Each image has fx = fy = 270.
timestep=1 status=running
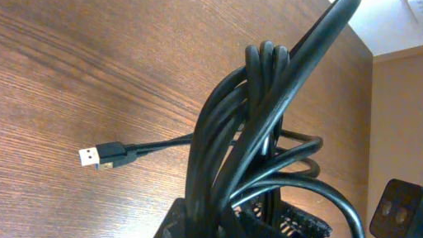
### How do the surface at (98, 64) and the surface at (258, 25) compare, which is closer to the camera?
surface at (98, 64)

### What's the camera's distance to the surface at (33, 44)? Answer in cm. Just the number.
24.4

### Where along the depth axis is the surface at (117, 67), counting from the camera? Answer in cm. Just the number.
29.6

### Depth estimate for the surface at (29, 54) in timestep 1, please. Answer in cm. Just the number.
24.2

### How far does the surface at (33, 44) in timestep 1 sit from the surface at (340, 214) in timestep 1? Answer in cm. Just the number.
67.8

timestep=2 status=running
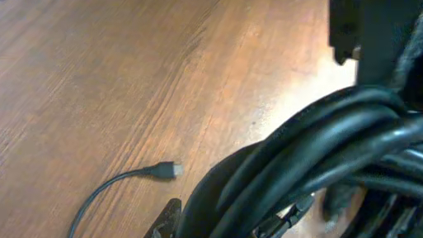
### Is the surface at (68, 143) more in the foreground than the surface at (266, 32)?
Yes.

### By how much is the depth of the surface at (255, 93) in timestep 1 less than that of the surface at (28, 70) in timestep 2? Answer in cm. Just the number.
34.8

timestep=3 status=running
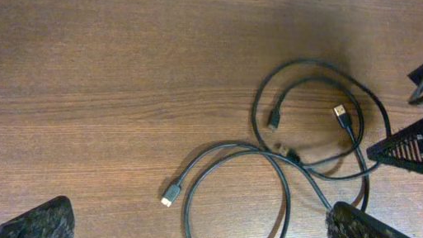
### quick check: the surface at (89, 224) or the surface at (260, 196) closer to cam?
surface at (89, 224)

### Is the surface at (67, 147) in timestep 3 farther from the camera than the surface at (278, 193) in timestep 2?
Yes.

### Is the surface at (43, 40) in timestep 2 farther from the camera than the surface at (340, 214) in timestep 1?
No.

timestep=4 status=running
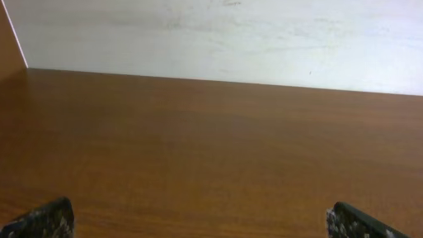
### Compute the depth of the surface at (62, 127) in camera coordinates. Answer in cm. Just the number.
44.6

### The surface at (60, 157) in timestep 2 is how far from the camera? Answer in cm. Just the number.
36.0

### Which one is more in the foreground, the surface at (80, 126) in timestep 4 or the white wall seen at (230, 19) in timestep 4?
surface at (80, 126) in timestep 4

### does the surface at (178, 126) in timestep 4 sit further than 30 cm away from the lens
Yes.

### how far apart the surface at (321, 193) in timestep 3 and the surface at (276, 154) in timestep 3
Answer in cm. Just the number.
8.0

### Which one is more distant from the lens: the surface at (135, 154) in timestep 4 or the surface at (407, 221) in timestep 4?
surface at (135, 154) in timestep 4

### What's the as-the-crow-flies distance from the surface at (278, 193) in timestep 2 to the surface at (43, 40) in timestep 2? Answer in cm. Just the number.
54.7

